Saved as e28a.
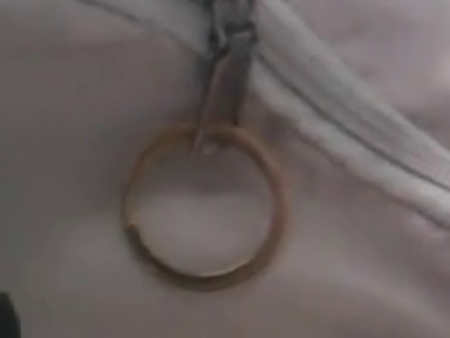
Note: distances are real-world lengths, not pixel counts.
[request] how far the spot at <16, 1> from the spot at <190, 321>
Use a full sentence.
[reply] distance from the spot at <16, 1> to the spot at <190, 321> is roughly 2.4 inches
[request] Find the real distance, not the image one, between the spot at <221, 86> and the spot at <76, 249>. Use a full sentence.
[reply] A straight line from the spot at <221, 86> to the spot at <76, 249> would be 1.4 inches long.
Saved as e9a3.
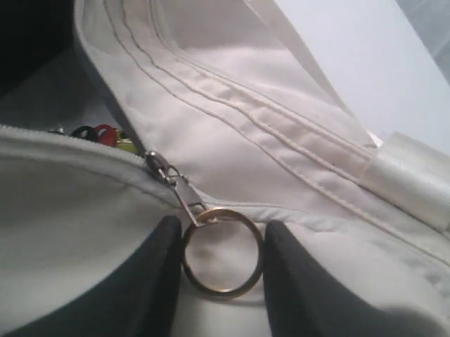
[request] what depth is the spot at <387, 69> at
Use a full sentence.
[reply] The picture puts the spot at <387, 69> at a depth of 14.8 inches.
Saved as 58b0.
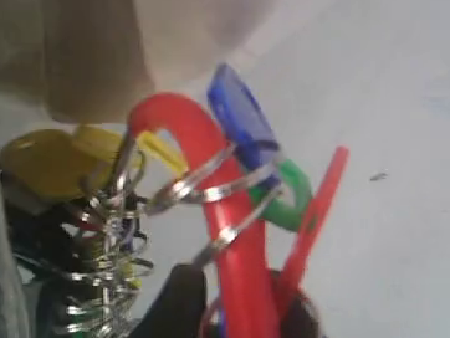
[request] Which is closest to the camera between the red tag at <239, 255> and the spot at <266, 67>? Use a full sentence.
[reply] Depth-wise, of the red tag at <239, 255> and the spot at <266, 67>, the nearer is the red tag at <239, 255>.
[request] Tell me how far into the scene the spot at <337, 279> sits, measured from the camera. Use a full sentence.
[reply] The range from the camera to the spot at <337, 279> is 11.2 inches.
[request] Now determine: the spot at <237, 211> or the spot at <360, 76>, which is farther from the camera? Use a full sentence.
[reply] Ranking the spot at <237, 211> and the spot at <360, 76> by depth, the farther comes out as the spot at <360, 76>.
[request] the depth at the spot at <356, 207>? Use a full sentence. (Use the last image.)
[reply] The range from the camera to the spot at <356, 207> is 11.0 inches.
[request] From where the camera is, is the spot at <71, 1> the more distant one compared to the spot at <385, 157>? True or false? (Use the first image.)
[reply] False
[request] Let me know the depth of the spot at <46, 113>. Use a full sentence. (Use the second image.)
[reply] The spot at <46, 113> has a depth from the camera of 10.3 inches.
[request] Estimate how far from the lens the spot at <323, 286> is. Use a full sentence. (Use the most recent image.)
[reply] Looking through the camera, the spot at <323, 286> is about 11.2 inches away.
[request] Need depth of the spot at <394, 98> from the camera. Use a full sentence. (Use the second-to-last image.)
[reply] By my estimate, the spot at <394, 98> is 14.2 inches from the camera.
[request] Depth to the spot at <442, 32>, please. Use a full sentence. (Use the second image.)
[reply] The camera sees the spot at <442, 32> at a depth of 18.9 inches.
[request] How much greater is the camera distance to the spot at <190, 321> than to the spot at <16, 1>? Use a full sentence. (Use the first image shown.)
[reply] Seen from the camera, the spot at <190, 321> lies further off than the spot at <16, 1> by about 1.0 inches.
